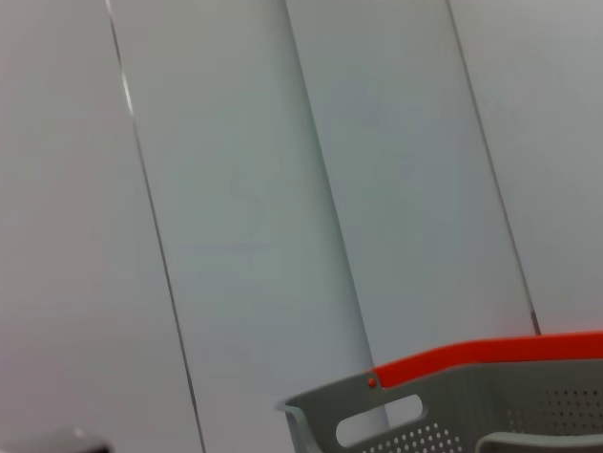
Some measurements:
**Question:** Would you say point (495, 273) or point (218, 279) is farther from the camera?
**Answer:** point (218, 279)

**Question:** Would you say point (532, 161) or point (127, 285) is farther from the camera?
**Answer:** point (127, 285)

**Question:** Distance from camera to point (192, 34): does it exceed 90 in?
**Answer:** no

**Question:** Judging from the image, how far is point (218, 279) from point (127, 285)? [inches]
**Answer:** 5.3 in

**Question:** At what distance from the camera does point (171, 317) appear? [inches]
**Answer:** 34.6 in

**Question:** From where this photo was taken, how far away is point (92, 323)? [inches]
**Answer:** 33.0 in

